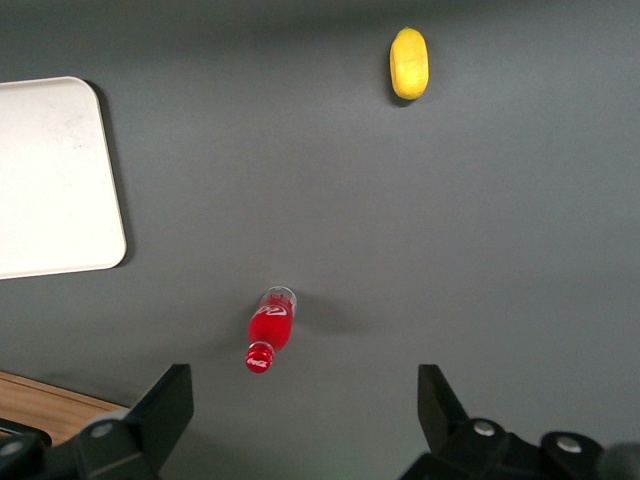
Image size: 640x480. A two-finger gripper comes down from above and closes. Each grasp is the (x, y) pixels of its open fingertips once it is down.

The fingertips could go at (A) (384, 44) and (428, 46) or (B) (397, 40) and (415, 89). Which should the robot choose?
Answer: A

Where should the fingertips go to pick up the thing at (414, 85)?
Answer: [[381, 68], [430, 62]]

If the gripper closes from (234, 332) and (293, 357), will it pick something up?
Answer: Yes

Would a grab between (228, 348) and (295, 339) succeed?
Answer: Yes

